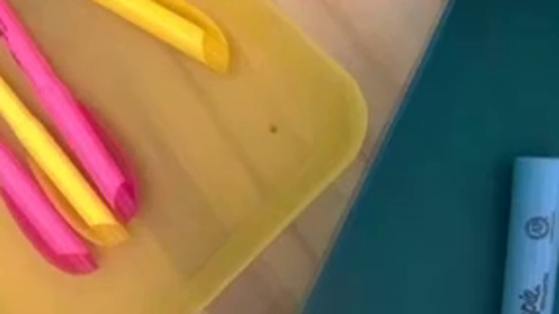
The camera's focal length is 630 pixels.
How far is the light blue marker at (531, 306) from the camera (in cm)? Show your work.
Real size ~ 1.7 cm
Edges: (504, 304), (552, 308)
Size in pixels = sqrt((552 - 504)**2 + (308 - 304)**2) = 48 px
Distance from the camera = focal length * real size / size in pixels = 630 * 1.7 / 48 = 22.3 cm
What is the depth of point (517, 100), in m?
0.24
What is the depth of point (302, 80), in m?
0.25
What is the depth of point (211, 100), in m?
0.26
